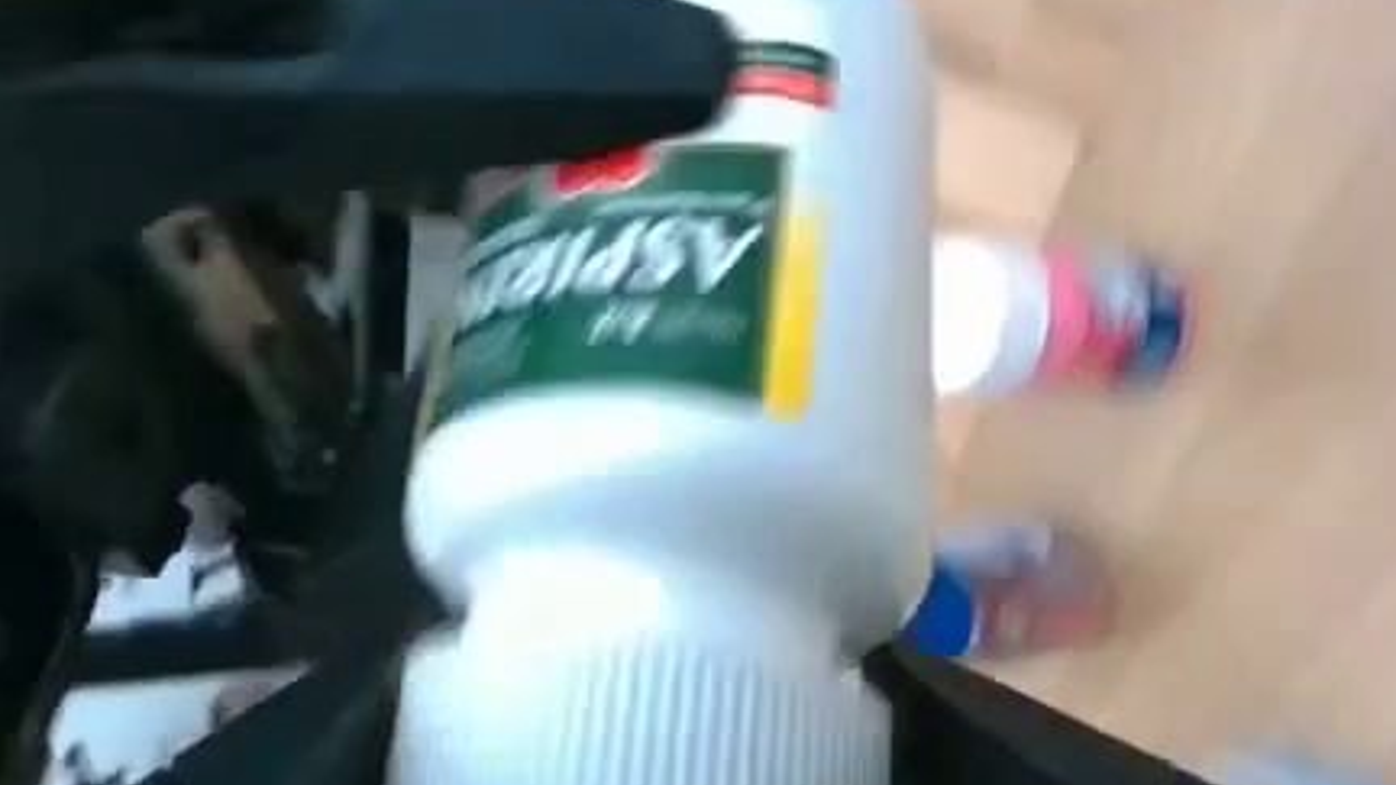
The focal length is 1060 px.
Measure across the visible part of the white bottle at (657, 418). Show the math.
Actual size ≈ 4.4 cm
Edges: (437, 398), (932, 443)
Apparent size = √((932 − 437)² + (443 − 398)²) = 497 px
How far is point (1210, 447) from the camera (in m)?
0.288
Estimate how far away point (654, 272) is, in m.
0.091
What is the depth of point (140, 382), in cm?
15.0
